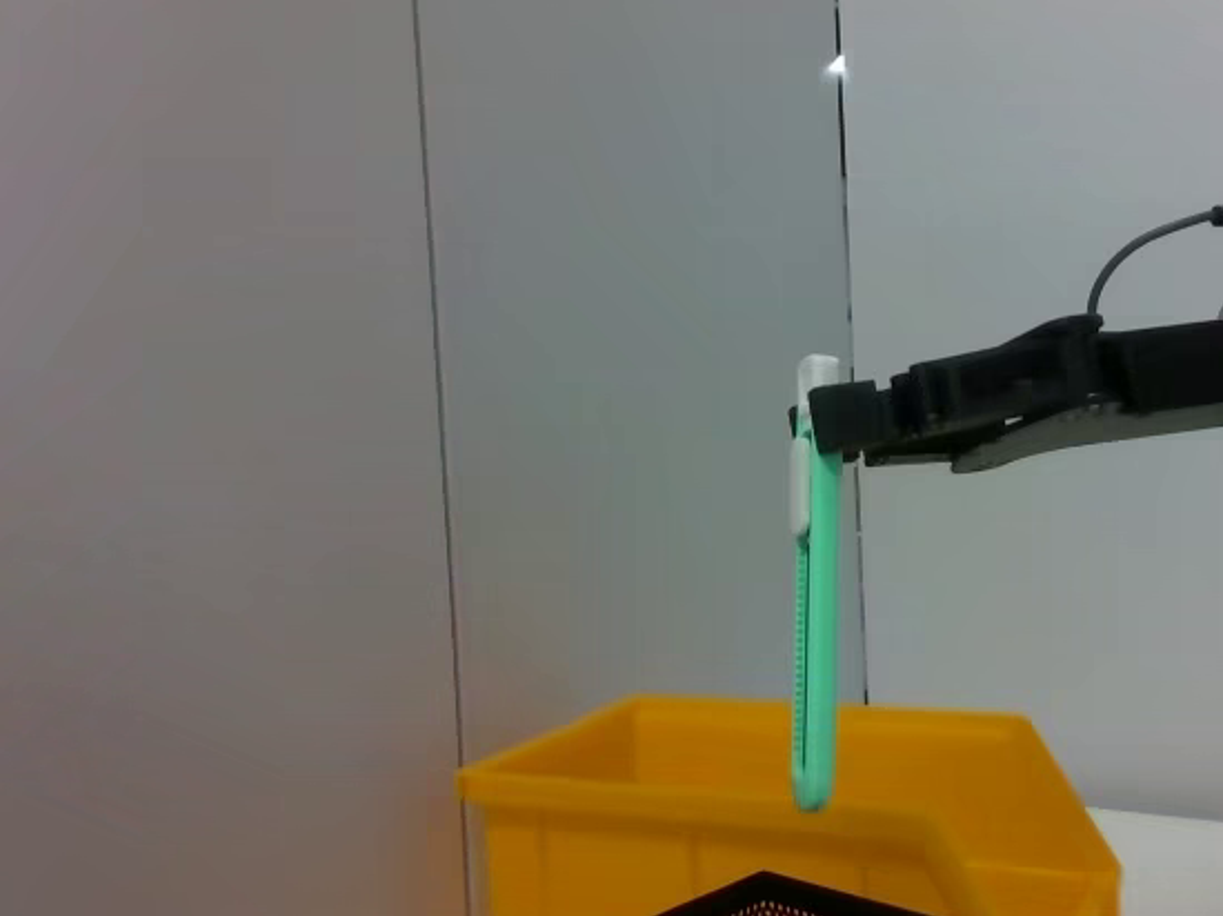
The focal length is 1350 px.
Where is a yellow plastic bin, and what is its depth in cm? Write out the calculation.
Position in the image: (625, 814)
Edge pixels: (488, 853), (1110, 853)
Span in pixels = 1110 − 488 = 622 px
Physical span ≈ 23.8 cm
Distance = focal length × physical span / span in pixels = 1350 × 23.8 / 622 = 51.7 cm
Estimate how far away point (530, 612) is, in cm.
60.0
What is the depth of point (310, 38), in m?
0.501
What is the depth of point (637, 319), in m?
0.678
